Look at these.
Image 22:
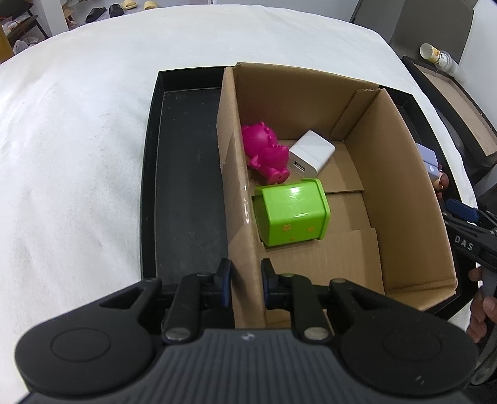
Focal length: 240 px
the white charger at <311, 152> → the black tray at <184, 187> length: 13.1 cm.
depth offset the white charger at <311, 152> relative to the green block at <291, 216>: 5.5 cm.
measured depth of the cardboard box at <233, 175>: 14.4 cm.
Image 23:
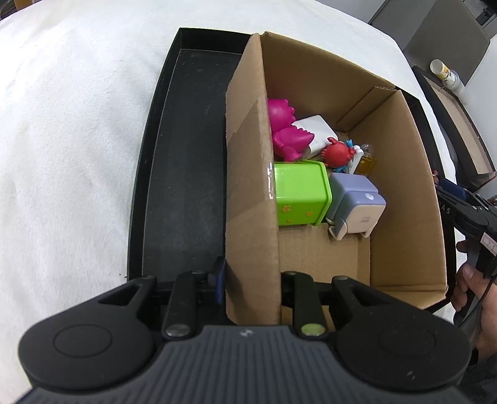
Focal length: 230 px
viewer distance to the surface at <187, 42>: 23.3 cm.
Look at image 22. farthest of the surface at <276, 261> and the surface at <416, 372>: The surface at <276, 261>.
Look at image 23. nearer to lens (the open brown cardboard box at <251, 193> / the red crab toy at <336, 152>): The open brown cardboard box.
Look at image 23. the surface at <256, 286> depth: 10.6 cm.
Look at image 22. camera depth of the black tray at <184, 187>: 22.7 cm.
